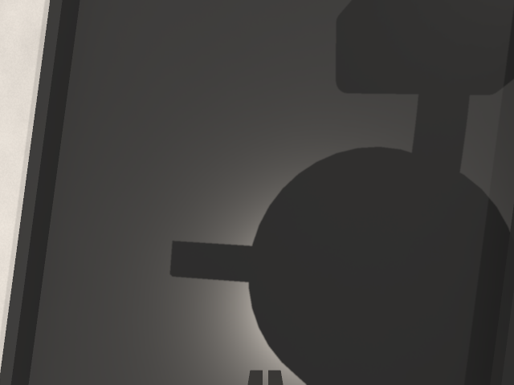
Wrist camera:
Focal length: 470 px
In its own frame, the gripper should go toward the tray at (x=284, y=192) by 0.3 inches right and 0.3 inches up.
The alignment correction needed for the surface at (x=16, y=34) in the gripper's frame is 4.5 inches left and 2.6 inches up.
From the end effector fingertips to the surface at (x=143, y=378) it is 4.6 inches.
The tray lies at roughly 7.3 inches from the camera.
For the fingertips to be even with the surface at (x=16, y=34), the arm must advance 5.8 inches.
